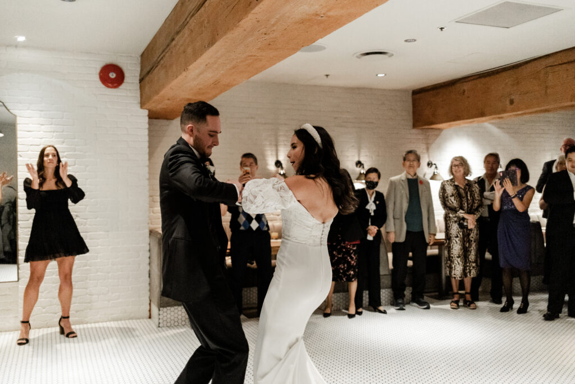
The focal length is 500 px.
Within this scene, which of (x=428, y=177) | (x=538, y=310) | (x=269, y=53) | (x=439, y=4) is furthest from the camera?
(x=428, y=177)

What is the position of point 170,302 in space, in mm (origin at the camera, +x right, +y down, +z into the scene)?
(-1226, 1152, 5203)

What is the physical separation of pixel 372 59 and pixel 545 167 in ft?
8.63

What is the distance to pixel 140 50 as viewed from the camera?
5.43 metres

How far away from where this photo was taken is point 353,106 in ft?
25.5

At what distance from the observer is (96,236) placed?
217 inches

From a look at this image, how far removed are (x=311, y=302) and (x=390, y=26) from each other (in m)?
3.00

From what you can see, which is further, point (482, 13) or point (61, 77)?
point (61, 77)

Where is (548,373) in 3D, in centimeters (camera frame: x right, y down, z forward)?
(202, 140, 384)

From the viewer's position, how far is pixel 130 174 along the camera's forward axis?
5.66 meters

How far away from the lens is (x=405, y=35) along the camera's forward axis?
4.98 meters

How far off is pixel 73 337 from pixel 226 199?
3.42m

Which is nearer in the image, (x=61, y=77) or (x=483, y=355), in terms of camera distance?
(x=483, y=355)

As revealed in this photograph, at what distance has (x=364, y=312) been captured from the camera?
573 cm

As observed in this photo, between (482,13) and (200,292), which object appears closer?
(200,292)

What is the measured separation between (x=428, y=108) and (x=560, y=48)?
2436mm

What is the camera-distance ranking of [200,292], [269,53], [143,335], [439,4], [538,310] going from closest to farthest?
[200,292] < [269,53] < [439,4] < [143,335] < [538,310]

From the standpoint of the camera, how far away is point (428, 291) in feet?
22.4

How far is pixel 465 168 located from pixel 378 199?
1066mm

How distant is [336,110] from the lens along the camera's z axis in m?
7.68

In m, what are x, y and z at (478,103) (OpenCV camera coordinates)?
(2.55, -1.19, 6.65)

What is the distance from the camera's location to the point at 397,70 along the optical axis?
260 inches

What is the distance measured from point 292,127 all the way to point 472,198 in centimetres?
285
